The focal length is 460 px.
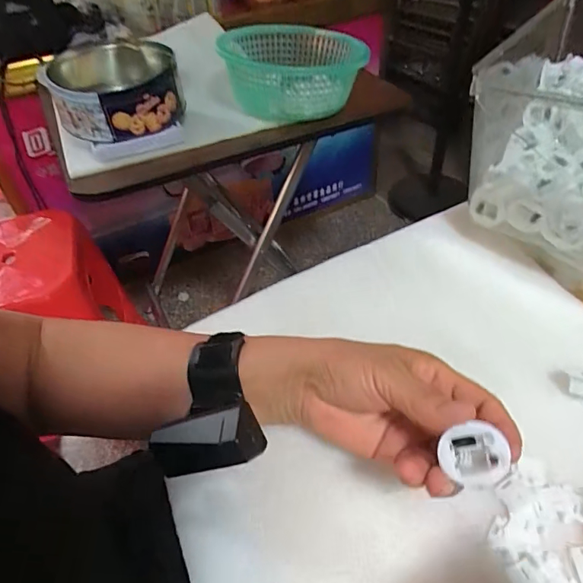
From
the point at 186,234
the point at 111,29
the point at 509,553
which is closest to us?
the point at 509,553

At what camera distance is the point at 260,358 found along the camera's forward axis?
313mm

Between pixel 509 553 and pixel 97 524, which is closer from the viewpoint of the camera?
pixel 509 553

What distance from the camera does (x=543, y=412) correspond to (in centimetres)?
33.6

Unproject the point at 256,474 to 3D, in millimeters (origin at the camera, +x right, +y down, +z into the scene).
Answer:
(-24, 124, 311)

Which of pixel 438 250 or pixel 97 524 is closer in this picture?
pixel 97 524

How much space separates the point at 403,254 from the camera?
43.7cm

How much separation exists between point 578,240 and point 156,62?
0.735 metres

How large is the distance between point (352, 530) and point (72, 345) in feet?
0.764

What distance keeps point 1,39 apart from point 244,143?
2.487 feet

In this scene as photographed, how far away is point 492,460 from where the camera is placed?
229mm

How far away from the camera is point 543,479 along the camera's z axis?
0.972 feet

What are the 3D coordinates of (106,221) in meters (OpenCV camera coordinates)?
(-0.621, -0.237, 1.549)

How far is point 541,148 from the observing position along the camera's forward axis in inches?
18.01

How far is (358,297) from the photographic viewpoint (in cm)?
42.6

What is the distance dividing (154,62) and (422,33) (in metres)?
1.953

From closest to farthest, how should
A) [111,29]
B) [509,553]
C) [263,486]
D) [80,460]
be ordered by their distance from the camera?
[509,553], [263,486], [80,460], [111,29]

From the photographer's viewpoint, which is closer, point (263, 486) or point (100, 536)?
point (263, 486)

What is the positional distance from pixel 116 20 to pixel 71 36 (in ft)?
0.409

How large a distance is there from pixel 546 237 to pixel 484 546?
0.257 m

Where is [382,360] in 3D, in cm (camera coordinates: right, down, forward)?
(5.5, 4.2, 27.8)

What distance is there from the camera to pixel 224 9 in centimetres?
141.4

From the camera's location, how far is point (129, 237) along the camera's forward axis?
157.3 centimetres
